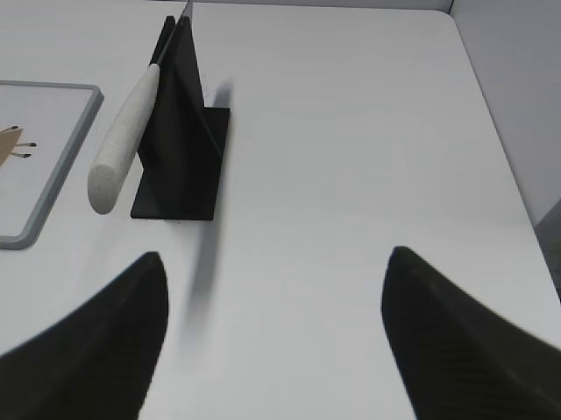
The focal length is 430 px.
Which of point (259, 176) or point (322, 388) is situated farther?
point (259, 176)

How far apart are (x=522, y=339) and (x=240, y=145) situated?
42.4 centimetres

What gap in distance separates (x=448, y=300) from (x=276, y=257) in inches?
12.44

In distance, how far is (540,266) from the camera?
40.3 centimetres

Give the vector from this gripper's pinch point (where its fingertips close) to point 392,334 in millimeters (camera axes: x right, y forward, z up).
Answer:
(31, -6, -12)

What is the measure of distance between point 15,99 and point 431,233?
494 mm

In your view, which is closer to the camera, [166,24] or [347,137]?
[166,24]

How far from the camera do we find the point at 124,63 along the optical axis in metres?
0.564

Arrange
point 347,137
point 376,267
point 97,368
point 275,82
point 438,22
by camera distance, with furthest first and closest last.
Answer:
point 438,22 > point 275,82 > point 347,137 > point 376,267 > point 97,368

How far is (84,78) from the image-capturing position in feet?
1.785

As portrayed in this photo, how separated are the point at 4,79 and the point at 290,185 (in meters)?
0.387

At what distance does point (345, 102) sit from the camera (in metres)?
0.530

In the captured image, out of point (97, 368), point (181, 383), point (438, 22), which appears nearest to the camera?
point (97, 368)

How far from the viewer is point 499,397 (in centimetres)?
6.4

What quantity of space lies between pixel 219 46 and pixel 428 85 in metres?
0.282

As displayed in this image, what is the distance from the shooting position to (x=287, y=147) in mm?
483

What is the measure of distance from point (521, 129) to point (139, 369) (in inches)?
18.65

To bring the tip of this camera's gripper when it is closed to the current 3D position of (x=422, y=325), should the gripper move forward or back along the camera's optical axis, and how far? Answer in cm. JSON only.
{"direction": "back", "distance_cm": 2.6}

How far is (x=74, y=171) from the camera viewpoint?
1.499 feet

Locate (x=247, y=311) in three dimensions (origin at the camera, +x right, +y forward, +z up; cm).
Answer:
(-3.0, 36.9, -10.1)

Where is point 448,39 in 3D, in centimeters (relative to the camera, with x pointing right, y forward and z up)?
(23.5, 61.3, 21.8)

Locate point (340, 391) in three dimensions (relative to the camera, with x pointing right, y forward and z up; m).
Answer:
(0.045, 0.334, -0.153)

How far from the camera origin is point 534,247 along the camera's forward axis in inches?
16.33

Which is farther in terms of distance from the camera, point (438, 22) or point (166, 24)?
point (438, 22)

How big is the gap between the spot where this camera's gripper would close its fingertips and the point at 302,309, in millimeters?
262

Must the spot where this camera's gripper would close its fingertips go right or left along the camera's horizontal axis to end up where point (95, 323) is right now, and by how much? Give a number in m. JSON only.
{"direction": "left", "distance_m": 0.034}

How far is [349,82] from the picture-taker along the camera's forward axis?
1.814ft
